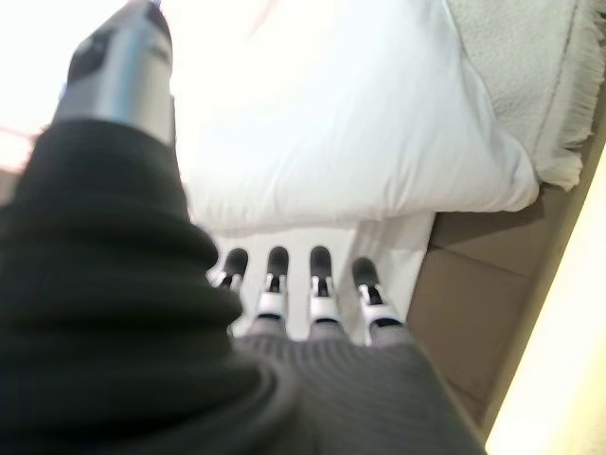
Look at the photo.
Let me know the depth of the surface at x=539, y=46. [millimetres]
Around 392 millimetres.
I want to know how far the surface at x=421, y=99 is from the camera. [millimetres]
Around 401 millimetres.
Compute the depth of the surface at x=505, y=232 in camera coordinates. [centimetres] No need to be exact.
Around 45 centimetres.
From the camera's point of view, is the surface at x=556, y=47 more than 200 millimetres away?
Yes.
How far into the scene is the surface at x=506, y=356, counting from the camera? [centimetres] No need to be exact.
Around 44 centimetres.
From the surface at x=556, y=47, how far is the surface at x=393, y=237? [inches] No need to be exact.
Around 14 inches.
